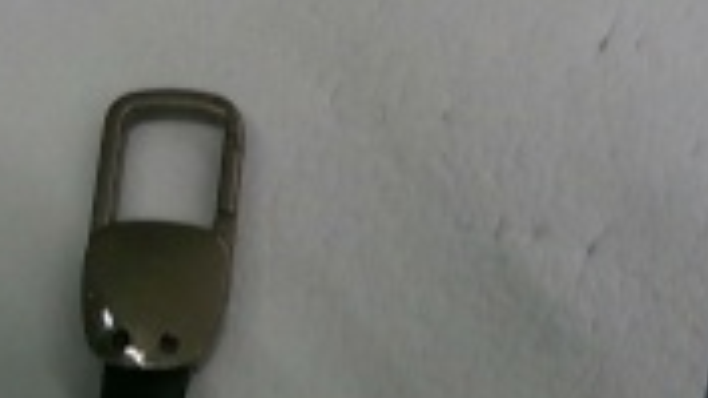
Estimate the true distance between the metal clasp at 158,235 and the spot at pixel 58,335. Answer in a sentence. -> The distance is about 0.022 meters.
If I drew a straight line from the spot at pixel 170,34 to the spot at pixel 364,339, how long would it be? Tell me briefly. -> Best guess: 0.058 meters.
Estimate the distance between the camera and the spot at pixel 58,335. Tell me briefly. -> Looks like 0.124 meters.
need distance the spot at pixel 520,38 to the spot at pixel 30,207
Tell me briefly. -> roughly 0.082 meters
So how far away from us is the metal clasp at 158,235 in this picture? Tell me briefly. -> Roughly 0.121 meters.
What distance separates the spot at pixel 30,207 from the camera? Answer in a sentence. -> The camera is 0.130 meters from the spot at pixel 30,207.
